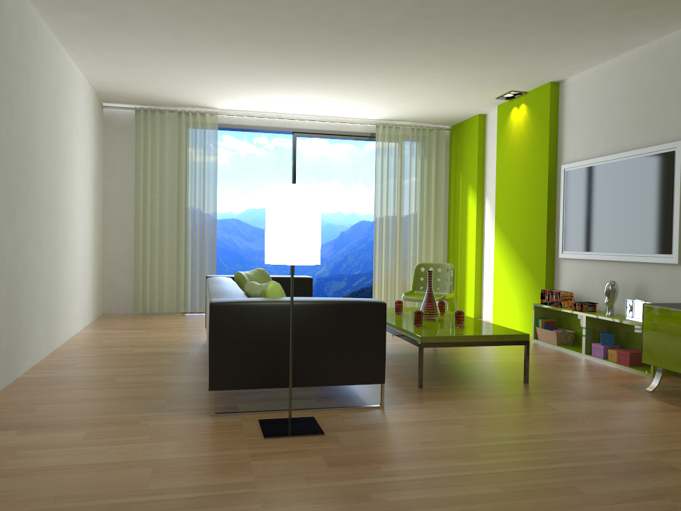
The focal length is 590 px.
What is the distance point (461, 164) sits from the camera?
807 centimetres

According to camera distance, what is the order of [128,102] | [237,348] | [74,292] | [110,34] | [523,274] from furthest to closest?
[128,102] → [523,274] → [74,292] → [110,34] → [237,348]

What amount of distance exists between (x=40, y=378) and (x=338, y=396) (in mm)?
2062

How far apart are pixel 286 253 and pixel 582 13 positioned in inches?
117

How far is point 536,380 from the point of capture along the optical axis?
166 inches

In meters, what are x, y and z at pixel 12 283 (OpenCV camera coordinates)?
(-2.16, 0.18, 3.89)

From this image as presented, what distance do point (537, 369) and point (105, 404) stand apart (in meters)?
3.12

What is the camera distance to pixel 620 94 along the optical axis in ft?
16.9

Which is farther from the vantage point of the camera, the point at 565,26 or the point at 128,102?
the point at 128,102

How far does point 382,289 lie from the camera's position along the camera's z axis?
8.16 meters

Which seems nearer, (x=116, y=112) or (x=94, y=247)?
(x=94, y=247)

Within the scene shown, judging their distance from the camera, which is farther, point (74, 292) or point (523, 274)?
point (523, 274)

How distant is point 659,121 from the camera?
15.5 ft

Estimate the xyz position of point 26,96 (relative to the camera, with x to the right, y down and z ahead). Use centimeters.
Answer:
(-221, -112, 415)

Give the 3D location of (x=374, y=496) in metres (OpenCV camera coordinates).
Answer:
(0.13, 0.92, 2.25)

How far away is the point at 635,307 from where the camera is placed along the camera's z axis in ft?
15.4

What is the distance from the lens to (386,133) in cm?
809

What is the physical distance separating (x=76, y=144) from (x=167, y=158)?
1668mm

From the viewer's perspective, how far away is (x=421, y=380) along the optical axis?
12.9ft

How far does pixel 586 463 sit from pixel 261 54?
4.23 m

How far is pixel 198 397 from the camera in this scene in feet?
11.8

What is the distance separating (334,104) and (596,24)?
134 inches

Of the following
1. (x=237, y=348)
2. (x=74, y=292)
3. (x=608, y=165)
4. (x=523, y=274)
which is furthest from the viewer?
(x=523, y=274)
